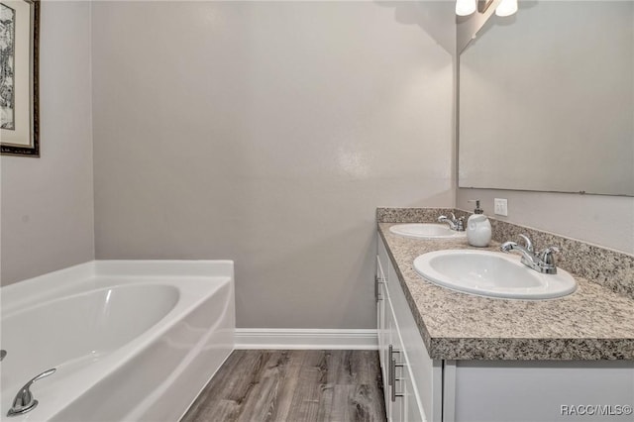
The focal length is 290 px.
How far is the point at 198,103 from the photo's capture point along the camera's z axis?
6.68 feet

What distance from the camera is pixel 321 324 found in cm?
206

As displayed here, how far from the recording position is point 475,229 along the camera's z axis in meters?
1.28

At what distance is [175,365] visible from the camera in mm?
1378

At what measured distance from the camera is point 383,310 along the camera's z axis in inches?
60.6

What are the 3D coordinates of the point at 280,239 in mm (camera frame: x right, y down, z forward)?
(-254, 198, 2051)

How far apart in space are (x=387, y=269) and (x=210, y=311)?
1085mm

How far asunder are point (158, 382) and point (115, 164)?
154cm

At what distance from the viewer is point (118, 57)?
6.72 feet

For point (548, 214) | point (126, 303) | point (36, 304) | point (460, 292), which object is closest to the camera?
point (460, 292)

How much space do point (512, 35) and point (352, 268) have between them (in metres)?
1.55

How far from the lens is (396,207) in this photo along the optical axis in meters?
2.01

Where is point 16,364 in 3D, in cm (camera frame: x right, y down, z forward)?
(-144, 73, 140)

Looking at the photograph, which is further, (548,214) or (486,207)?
(486,207)

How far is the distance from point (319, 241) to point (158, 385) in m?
1.18

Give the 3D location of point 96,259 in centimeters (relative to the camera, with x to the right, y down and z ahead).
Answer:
(-159, 35, 211)

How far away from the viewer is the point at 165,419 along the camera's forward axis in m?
1.29

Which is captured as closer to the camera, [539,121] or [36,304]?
[539,121]

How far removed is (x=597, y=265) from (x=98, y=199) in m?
2.68

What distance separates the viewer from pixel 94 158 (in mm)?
2070

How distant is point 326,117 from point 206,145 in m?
0.86

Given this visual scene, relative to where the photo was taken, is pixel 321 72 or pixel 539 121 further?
pixel 321 72

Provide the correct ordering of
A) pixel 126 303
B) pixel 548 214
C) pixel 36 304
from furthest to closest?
pixel 126 303 → pixel 36 304 → pixel 548 214
